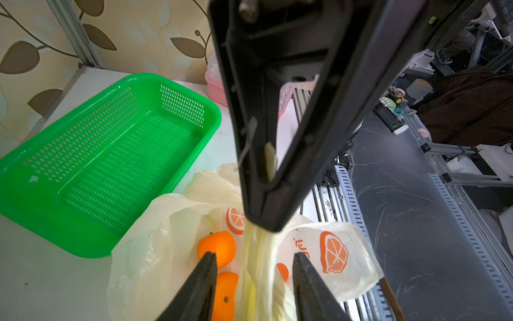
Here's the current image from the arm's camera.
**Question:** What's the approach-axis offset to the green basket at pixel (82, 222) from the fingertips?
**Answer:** approximately 198 millimetres

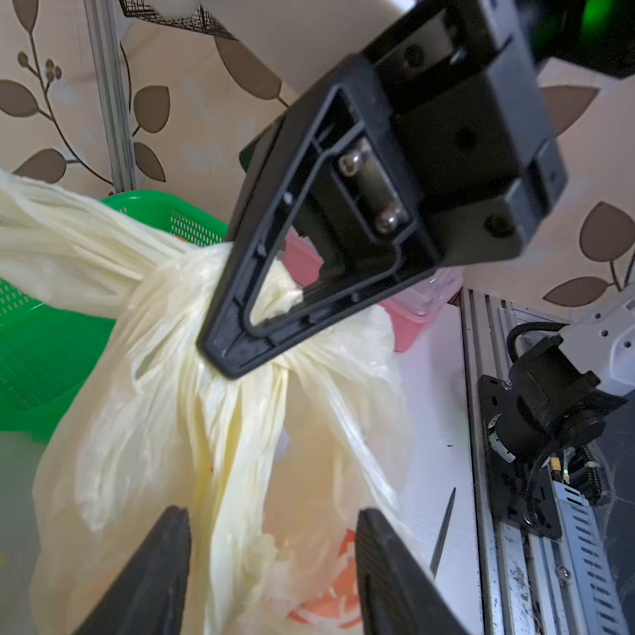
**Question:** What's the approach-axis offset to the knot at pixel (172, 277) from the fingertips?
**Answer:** approximately 38 millimetres

